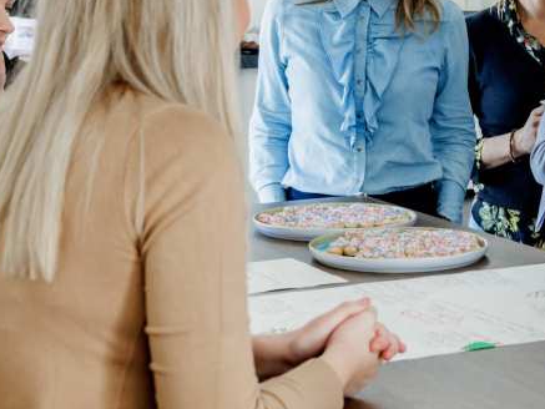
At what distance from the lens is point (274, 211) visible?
233 cm

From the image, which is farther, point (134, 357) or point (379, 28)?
point (379, 28)

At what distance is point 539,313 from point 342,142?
109 cm

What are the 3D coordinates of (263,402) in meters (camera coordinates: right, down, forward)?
(-0.01, 0.20, 1.12)

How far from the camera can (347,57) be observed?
2606mm

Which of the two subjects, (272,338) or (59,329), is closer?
(59,329)

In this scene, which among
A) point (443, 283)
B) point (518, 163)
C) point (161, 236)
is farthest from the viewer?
point (518, 163)

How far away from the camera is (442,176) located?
2.65m

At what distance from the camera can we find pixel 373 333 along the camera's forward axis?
130 centimetres

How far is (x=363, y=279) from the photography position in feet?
6.01

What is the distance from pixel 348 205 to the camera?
236 centimetres

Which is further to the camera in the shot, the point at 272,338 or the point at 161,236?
the point at 272,338

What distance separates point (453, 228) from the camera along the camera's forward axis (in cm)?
216

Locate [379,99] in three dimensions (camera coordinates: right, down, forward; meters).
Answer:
(0.26, -0.25, 2.60)

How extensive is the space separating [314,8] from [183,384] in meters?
1.75

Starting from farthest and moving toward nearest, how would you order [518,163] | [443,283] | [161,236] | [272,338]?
[518,163]
[443,283]
[272,338]
[161,236]

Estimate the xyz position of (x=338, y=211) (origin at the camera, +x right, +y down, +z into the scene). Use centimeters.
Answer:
(14, 1, 229)

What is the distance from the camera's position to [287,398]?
1.13 metres

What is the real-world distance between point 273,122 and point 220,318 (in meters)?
1.70

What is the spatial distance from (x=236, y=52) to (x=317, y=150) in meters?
1.46

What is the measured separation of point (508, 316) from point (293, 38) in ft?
4.11

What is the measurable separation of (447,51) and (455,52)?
0.07 ft

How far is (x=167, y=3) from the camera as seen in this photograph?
3.62 feet
